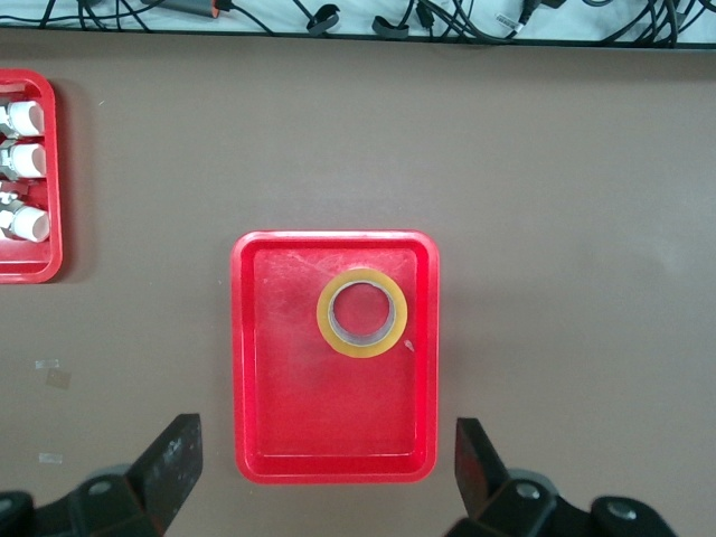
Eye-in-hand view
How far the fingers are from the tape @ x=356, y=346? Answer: About 37.5cm.
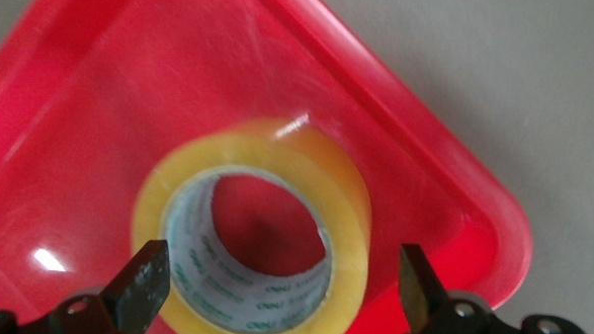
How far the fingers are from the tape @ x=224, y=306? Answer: About 6.4cm.
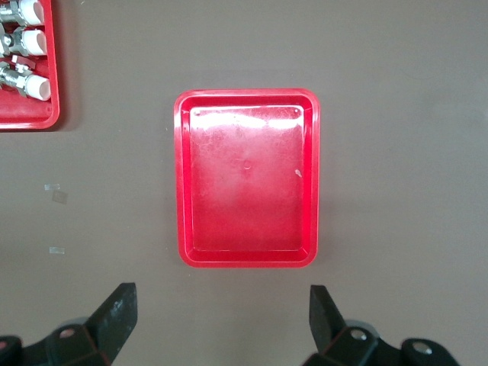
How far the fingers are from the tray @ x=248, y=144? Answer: About 42.7cm.
